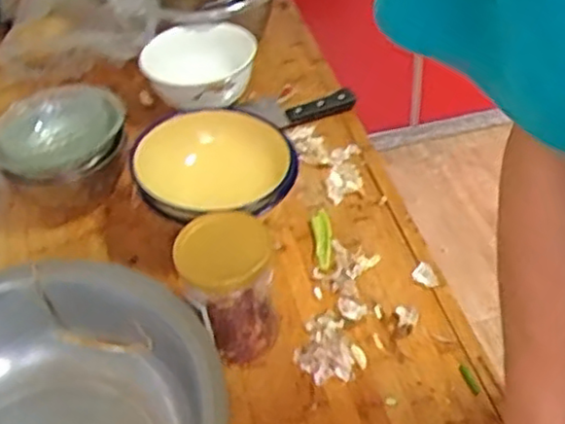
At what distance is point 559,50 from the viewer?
30.9 cm

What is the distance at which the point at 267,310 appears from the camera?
67.0 centimetres

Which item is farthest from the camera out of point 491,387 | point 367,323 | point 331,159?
point 331,159

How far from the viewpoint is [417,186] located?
176.7 cm

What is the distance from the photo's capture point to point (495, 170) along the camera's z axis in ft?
6.07

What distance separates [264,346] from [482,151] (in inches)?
53.66

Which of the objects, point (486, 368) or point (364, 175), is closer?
point (486, 368)

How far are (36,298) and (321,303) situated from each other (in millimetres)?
272

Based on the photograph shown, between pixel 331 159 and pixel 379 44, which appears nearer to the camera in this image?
pixel 331 159

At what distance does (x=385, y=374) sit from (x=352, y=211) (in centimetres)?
21.2

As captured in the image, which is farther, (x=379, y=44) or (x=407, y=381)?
(x=379, y=44)

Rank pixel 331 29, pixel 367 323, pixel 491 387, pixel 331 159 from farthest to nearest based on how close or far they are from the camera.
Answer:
pixel 331 29 > pixel 331 159 > pixel 367 323 > pixel 491 387

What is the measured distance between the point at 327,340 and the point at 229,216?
0.15 metres

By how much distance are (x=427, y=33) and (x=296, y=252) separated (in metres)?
0.39

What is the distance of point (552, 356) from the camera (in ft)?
1.38

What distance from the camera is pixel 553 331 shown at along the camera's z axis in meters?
0.42

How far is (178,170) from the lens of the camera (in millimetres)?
728

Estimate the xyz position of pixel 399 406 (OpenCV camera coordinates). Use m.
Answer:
(0.104, 0.173, 0.606)

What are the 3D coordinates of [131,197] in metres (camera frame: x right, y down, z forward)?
(-0.180, -0.017, 0.819)

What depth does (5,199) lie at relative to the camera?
2.521 feet

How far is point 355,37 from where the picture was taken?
170.0 centimetres

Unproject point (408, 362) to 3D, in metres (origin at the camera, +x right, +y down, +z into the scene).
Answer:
(0.118, 0.140, 0.636)

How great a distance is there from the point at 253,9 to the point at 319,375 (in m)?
0.56
